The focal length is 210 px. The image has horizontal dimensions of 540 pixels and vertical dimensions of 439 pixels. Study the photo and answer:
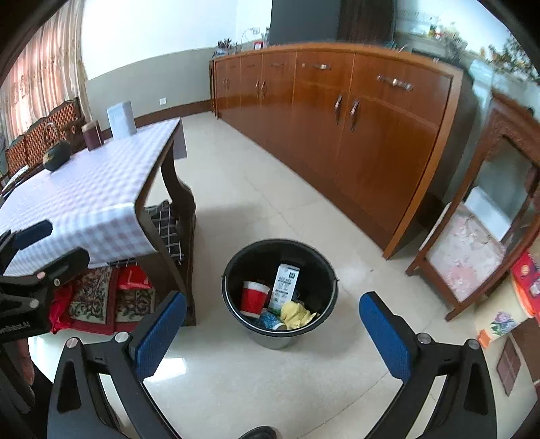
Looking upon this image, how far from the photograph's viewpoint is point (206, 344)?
52.2 cm

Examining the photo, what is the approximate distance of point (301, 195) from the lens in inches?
41.10

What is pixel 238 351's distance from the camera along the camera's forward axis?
51.7 cm

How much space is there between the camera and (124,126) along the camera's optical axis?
0.484 meters

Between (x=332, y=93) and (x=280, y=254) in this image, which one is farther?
(x=332, y=93)

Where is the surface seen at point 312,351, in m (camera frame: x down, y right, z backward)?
(0.342, 0.116, -0.520)

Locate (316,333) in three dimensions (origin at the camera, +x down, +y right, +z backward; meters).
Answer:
(0.301, 0.133, -0.561)

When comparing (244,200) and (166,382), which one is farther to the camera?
(244,200)

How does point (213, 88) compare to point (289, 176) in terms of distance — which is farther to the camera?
point (213, 88)

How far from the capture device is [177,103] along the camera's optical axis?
7.058 ft

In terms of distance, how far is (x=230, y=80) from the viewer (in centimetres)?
149.2

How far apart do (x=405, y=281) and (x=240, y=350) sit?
0.662 meters

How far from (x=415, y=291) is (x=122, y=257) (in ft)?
3.054

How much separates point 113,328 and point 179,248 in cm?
34.7

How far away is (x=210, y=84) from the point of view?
2.113 meters

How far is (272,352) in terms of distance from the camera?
519 millimetres

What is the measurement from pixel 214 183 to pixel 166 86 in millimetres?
2068

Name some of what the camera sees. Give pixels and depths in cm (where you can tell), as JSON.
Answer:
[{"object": "red cup", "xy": [254, 297], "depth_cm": 47.1}, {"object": "black bucket", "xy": [236, 267], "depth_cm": 45.9}, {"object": "table", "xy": [84, 189]}]
